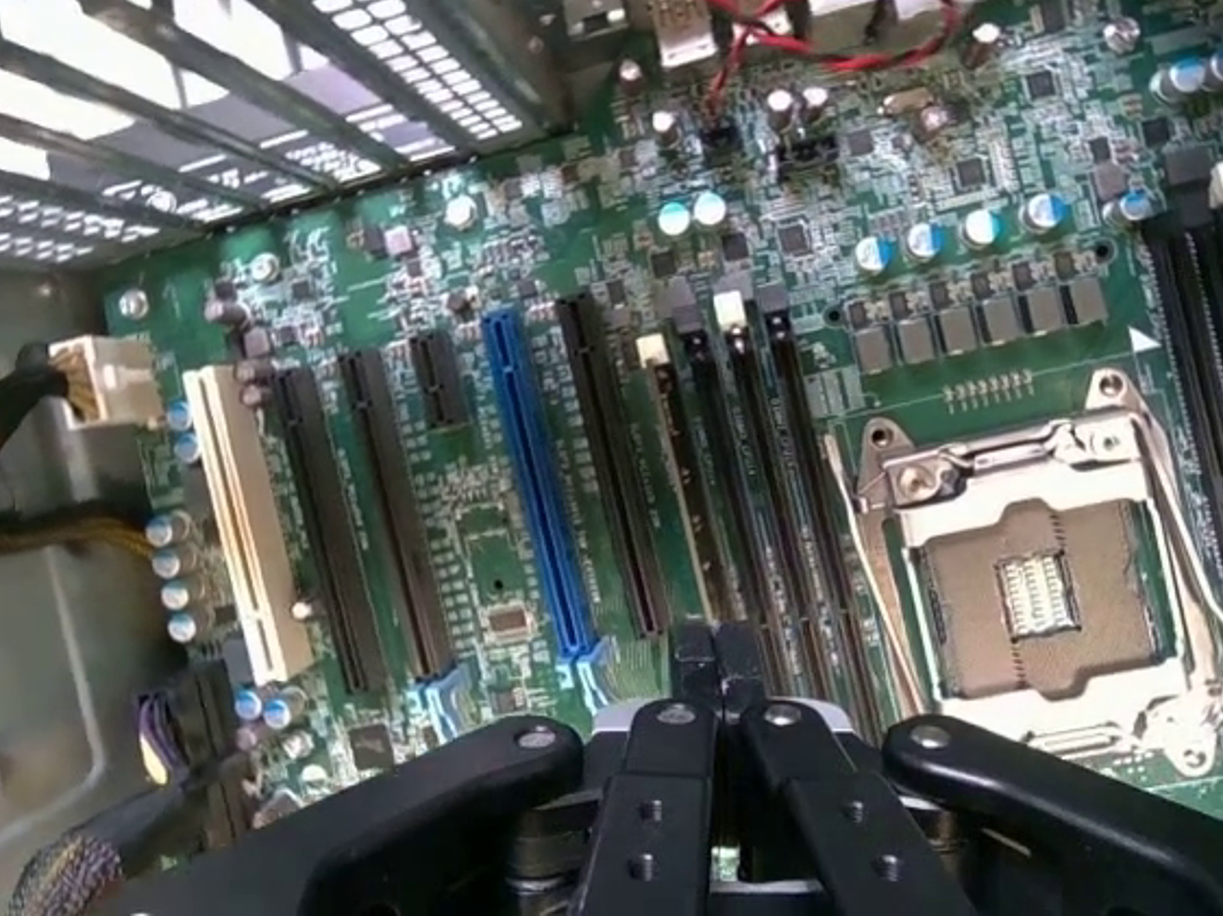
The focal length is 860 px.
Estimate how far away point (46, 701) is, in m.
0.207
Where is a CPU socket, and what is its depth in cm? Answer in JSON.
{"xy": [1030, 597], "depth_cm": 21.1}
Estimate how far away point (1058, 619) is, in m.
0.210
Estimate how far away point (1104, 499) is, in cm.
20.2
